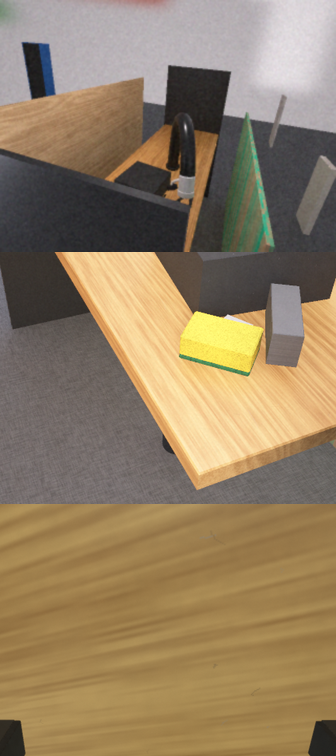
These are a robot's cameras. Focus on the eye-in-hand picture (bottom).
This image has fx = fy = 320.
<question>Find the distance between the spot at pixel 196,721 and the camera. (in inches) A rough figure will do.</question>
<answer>5 in</answer>
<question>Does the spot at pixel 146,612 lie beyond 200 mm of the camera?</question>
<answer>no</answer>
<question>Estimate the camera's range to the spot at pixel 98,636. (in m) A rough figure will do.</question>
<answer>0.12 m</answer>
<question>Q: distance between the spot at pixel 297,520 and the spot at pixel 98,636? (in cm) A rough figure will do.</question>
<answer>8 cm</answer>
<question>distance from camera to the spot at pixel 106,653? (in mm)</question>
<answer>126 mm</answer>
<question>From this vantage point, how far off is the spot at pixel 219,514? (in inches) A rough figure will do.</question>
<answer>4 in</answer>
